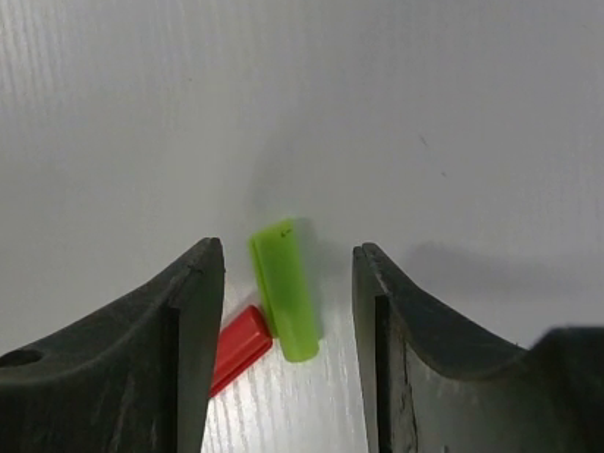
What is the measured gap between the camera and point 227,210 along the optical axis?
6.82 inches

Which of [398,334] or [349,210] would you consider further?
[349,210]

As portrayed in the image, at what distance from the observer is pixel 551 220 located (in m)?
0.166

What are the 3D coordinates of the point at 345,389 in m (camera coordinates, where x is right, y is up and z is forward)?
(0.013, -0.050, 0.181)

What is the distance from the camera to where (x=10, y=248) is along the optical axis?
0.594ft

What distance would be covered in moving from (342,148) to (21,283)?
109 mm

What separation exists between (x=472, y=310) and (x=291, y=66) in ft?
0.294

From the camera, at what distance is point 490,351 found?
77mm

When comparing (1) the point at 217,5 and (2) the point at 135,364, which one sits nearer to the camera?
(2) the point at 135,364

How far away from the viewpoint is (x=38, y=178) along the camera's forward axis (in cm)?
17.6

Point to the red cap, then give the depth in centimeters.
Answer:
(241, 351), 17.4 centimeters

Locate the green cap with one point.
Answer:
(288, 289)

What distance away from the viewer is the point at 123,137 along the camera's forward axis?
0.171 m

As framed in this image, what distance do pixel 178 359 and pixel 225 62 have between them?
9.5 cm

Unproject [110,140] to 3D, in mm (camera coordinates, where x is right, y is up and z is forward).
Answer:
(-57, 26, 172)

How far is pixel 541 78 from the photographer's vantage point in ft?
0.520

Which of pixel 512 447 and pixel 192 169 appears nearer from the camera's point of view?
pixel 512 447

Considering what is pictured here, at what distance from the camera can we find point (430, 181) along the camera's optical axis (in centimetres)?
16.7

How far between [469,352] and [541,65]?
0.366ft
